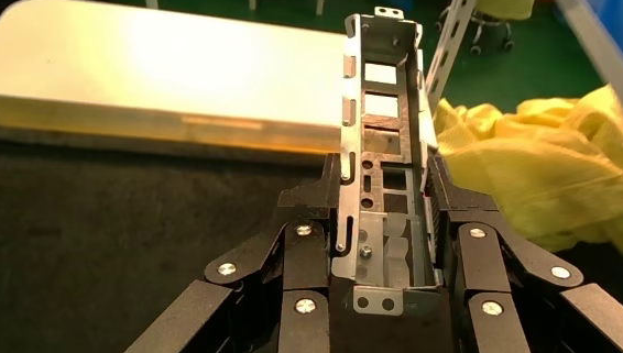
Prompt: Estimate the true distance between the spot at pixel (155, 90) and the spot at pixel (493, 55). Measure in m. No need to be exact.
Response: 2.03 m

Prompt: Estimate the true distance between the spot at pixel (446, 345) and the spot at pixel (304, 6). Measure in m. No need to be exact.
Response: 2.18 m

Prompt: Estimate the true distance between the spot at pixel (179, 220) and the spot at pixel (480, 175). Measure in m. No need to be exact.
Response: 0.37 m

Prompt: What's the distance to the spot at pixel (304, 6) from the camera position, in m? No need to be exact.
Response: 2.36 m

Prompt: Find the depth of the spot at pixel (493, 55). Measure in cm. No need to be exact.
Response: 226 cm

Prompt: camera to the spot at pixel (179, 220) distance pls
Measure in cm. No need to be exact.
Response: 47 cm

